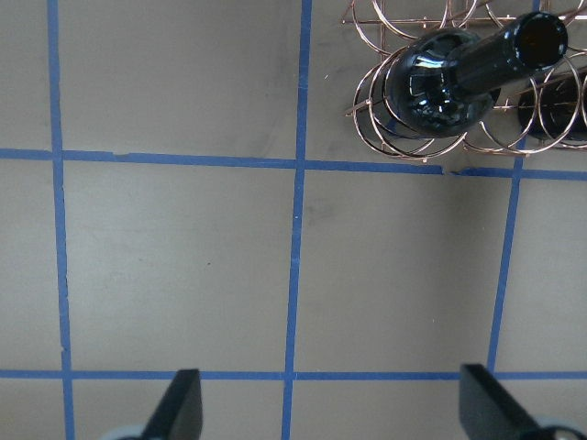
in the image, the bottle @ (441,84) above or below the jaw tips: Above.
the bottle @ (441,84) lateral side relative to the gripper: Right.
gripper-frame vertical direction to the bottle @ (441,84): Up.
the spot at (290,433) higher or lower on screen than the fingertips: Lower.
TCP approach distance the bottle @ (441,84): 115 millimetres.
